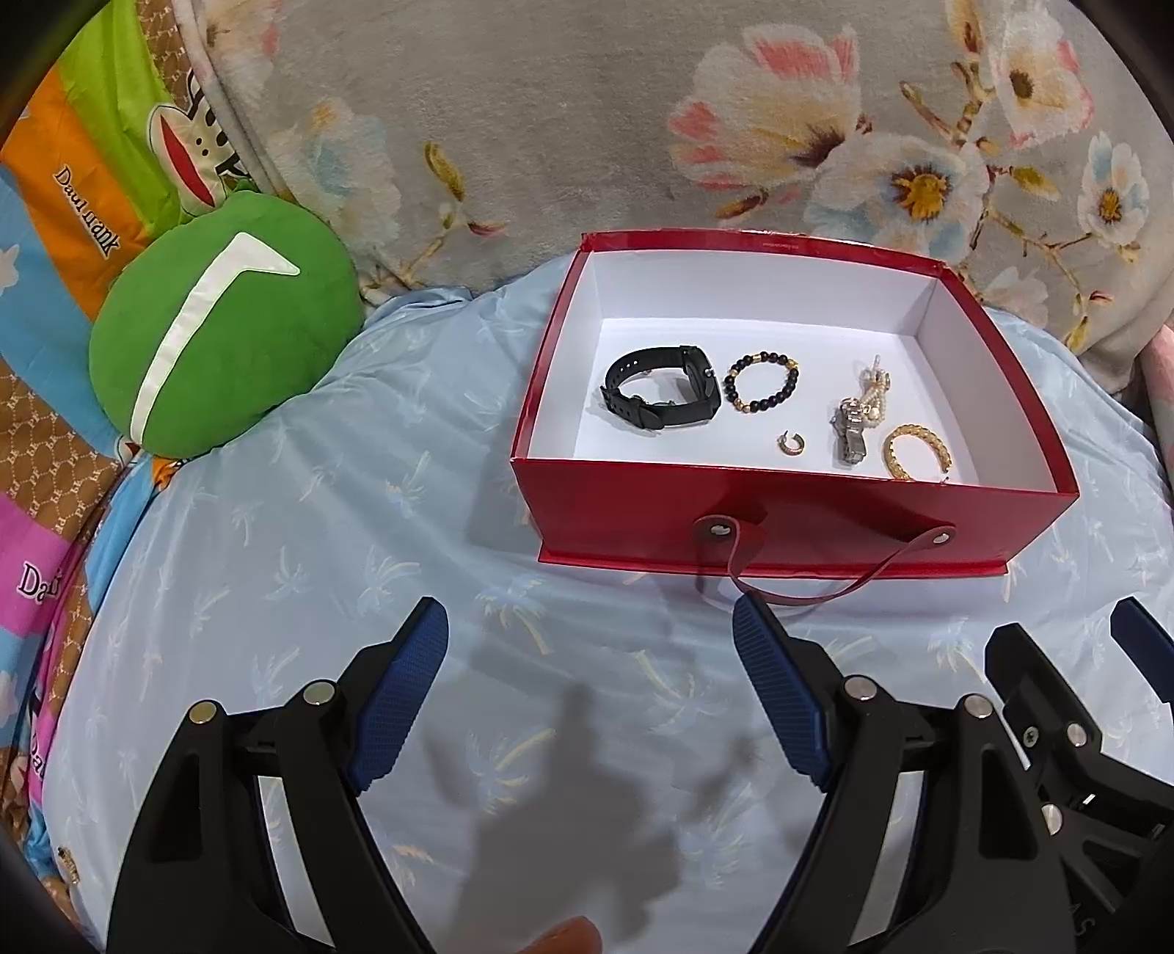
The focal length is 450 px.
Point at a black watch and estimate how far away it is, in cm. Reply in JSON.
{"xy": [690, 359], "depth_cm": 29.6}
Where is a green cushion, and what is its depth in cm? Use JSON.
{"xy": [275, 329], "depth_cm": 38.8}
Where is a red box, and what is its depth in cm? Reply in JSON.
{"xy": [613, 494], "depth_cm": 20.3}
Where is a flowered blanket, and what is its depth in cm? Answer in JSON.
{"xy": [593, 147], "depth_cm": 33.2}
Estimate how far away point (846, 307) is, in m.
0.338
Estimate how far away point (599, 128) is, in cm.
31.3
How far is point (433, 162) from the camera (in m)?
0.346
